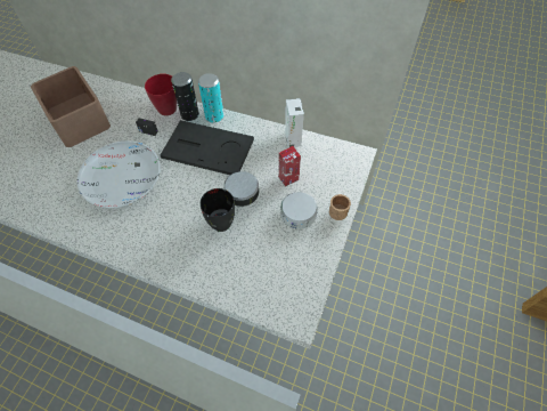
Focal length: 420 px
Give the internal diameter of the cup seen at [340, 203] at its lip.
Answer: Around 0.04 meters
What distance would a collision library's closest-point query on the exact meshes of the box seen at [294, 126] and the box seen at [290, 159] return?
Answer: Around 0.07 meters
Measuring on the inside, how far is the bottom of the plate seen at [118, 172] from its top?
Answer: Around 0.02 meters
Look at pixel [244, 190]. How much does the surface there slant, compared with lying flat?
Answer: Around 1 deg
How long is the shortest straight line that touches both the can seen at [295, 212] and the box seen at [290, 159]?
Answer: Around 0.04 meters
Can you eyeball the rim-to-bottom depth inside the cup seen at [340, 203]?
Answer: Around 0.03 meters
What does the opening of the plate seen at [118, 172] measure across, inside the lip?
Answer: Around 0.21 meters
